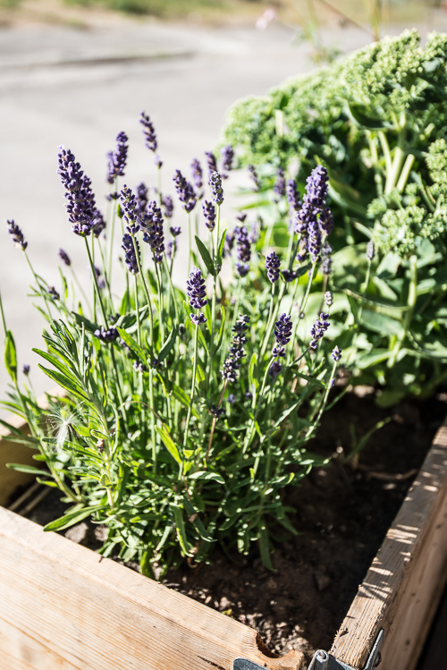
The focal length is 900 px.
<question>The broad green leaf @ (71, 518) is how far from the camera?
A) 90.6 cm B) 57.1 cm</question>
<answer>B</answer>
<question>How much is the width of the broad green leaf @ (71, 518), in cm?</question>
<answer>0.8 cm</answer>
